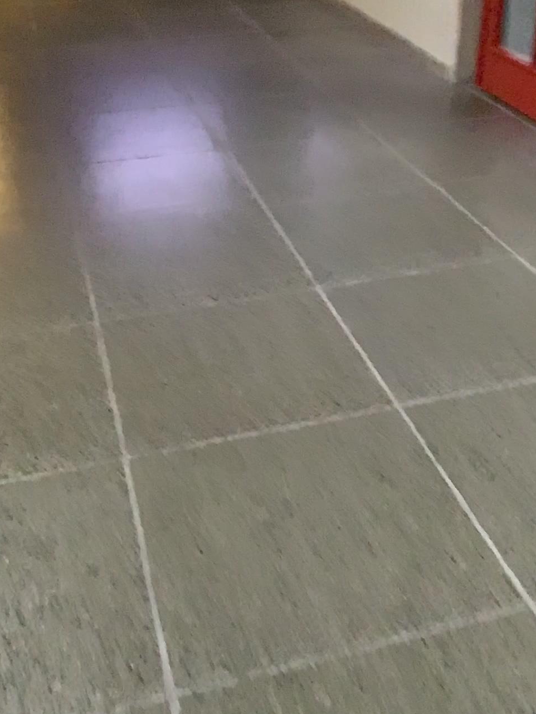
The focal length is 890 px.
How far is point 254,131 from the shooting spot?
408cm

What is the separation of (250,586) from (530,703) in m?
0.56

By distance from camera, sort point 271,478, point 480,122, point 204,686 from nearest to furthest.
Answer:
point 204,686, point 271,478, point 480,122

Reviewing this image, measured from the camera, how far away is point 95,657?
161 centimetres

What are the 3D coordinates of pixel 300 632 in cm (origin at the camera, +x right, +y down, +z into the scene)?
(6, 51, 164)

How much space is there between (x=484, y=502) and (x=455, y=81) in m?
3.21

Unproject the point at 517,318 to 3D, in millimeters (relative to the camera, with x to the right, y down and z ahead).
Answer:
(730, -111, 2573)

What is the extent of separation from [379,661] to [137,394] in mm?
1013

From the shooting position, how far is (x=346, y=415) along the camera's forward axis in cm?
221

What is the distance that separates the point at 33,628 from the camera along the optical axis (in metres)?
1.68

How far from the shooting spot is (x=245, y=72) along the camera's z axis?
4934 mm

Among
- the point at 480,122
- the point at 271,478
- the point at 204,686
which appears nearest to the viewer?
the point at 204,686

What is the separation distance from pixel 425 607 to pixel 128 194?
2.28 metres

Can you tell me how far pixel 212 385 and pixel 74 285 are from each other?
0.75 metres

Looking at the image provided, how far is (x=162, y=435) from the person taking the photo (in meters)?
2.16

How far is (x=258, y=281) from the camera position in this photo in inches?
111

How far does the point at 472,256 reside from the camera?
9.62 feet

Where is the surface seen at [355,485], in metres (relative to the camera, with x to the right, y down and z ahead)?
(0.20, 0.29, 1.99)

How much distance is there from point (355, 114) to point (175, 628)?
313 centimetres

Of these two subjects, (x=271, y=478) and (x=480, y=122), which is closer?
(x=271, y=478)

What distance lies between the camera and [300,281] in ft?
9.23
